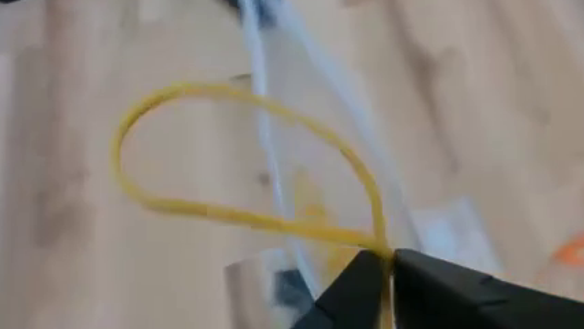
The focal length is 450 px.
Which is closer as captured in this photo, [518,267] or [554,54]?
[518,267]

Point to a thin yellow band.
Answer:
(229, 159)

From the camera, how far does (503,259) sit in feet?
0.939

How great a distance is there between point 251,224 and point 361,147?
0.327 ft

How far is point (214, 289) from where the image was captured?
30.4 centimetres

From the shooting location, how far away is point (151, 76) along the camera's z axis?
15.29 inches

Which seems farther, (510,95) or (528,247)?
(510,95)

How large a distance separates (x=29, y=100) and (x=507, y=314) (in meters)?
0.421

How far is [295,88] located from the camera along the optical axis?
0.366m

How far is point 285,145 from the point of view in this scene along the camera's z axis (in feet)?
1.131

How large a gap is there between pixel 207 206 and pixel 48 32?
9.09 inches

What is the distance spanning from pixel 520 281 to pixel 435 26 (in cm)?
22.1

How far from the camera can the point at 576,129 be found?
1.049 feet

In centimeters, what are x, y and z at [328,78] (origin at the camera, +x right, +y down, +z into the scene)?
(3.1, -7.0, 36.6)

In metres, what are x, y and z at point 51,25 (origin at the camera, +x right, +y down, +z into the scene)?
(-0.212, -0.123, 0.427)

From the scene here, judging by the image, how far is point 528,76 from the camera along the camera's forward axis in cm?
34.4

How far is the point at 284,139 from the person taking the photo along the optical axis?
0.347 m

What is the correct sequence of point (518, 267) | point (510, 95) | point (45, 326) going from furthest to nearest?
1. point (510, 95)
2. point (45, 326)
3. point (518, 267)
